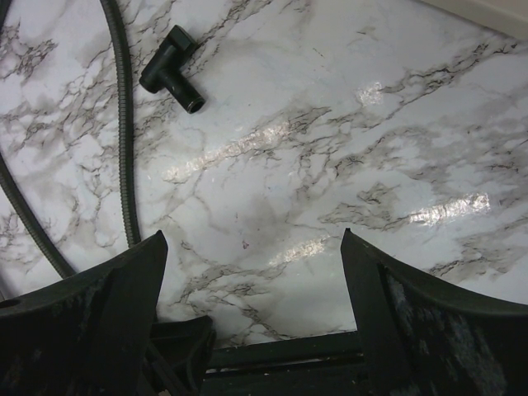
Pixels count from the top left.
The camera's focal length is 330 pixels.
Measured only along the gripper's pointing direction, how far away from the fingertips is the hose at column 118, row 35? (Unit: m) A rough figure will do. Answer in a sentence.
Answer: Along where the gripper points, the separation between its tips and the hose at column 118, row 35 is 0.25m.
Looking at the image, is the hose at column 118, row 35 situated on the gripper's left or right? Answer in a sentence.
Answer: The side of the gripper that the hose at column 118, row 35 is on is the left.
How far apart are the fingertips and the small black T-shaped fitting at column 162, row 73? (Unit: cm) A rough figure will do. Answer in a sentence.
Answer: The gap from the gripper tips to the small black T-shaped fitting at column 162, row 73 is around 22cm.
